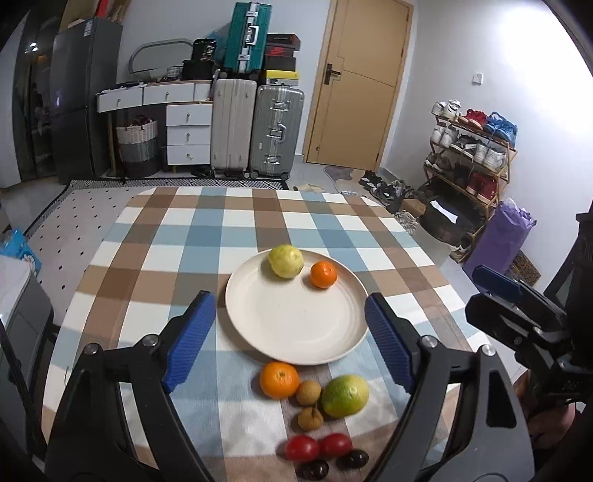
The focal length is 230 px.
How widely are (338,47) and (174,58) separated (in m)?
1.641

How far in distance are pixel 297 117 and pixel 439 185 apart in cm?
134.8

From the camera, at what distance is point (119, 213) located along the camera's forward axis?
1.274 metres

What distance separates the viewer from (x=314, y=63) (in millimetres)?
1864

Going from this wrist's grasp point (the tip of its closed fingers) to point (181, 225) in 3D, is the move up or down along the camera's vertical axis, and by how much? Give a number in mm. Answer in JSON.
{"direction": "up", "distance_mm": 51}

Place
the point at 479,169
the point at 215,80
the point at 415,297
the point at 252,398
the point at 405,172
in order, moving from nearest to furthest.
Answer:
the point at 252,398, the point at 415,297, the point at 479,169, the point at 215,80, the point at 405,172

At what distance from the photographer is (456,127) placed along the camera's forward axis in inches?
52.93

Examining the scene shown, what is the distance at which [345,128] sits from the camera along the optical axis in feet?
7.783

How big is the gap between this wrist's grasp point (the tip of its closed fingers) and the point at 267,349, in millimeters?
184

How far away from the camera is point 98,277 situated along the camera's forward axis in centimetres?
29.6

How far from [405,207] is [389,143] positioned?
1365mm

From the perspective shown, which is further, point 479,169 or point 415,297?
point 479,169

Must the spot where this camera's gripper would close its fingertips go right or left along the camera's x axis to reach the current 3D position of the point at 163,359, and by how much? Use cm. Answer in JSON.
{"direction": "left", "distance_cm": 4.7}

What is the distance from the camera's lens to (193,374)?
225 mm

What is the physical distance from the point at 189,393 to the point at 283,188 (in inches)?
71.14

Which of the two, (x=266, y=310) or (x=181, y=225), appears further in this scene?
(x=181, y=225)

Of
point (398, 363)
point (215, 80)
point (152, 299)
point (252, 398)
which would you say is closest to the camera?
point (398, 363)

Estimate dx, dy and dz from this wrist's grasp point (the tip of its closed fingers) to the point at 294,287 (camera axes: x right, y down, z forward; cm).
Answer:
(0.6, 5.8, 24.3)

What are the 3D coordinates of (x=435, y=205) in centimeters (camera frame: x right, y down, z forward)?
(75.7, -14.1, 101.5)

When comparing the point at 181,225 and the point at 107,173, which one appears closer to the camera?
the point at 181,225

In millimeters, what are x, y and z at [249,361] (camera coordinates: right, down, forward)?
(-53, 167, 258)

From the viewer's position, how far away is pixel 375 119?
2.337m

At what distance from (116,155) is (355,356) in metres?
2.538

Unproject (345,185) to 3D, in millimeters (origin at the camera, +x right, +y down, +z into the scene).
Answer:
(544, -461, 2166)

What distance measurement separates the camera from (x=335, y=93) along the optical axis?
209.8 centimetres

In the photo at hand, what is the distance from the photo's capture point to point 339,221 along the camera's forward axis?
594 mm

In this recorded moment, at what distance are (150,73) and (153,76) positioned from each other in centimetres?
4.9
